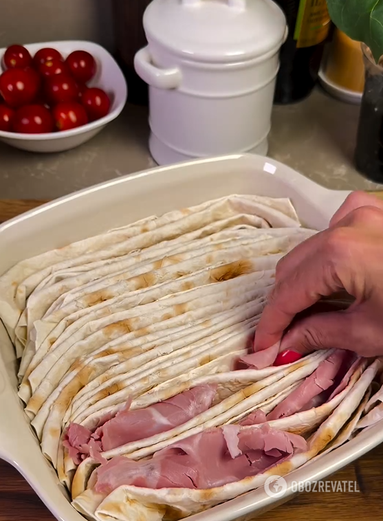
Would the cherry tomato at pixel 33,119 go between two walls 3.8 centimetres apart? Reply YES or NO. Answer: YES
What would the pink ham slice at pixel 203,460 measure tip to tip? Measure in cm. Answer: Roughly 14.7 centimetres
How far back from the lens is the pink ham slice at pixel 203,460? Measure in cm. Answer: Roughly 59.7 centimetres
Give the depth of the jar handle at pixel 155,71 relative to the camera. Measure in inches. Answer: Roughly 30.0 inches
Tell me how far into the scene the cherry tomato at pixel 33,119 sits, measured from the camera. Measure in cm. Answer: Roughly 84.0 centimetres
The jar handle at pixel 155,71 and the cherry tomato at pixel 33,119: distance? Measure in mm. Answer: Roughly 150 millimetres
